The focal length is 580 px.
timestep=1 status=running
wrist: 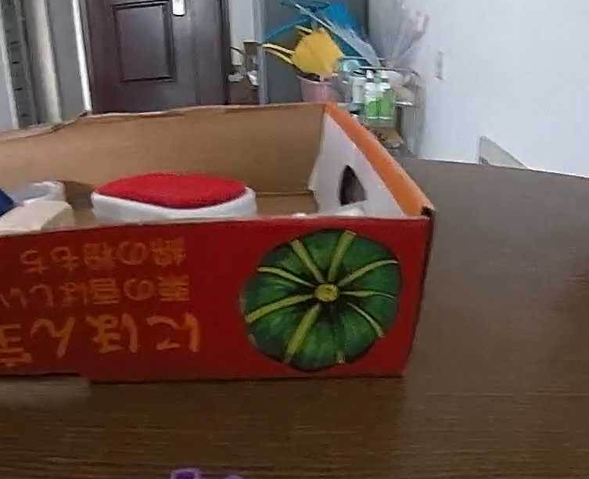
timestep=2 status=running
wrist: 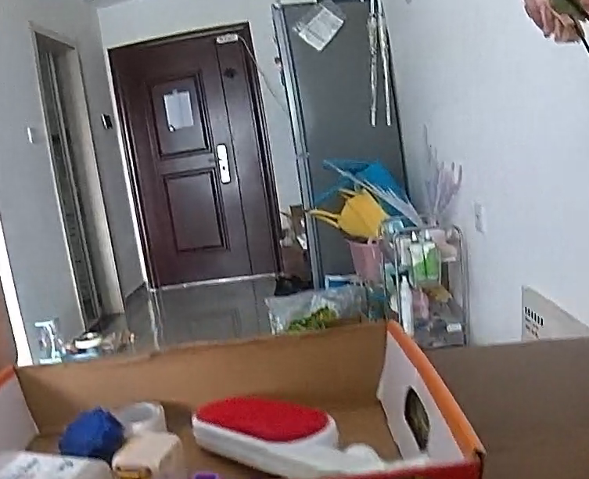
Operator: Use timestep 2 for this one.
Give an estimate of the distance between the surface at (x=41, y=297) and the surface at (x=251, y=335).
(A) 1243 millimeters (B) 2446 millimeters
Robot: (A)
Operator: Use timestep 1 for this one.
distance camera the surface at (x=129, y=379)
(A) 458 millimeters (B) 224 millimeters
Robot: (B)
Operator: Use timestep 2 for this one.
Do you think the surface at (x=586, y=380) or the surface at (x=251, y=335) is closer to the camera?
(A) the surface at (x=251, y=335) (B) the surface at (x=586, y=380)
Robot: (B)
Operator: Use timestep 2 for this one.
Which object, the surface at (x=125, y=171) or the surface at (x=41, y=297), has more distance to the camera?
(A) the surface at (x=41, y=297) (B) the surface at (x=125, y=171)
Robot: (B)
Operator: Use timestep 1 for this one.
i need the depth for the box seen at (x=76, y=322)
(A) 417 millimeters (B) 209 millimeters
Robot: (B)
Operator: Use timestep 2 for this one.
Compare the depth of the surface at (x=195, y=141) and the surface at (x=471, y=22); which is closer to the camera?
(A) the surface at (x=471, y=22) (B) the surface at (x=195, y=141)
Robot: (A)
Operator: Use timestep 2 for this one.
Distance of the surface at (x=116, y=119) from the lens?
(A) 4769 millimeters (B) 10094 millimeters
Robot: (A)
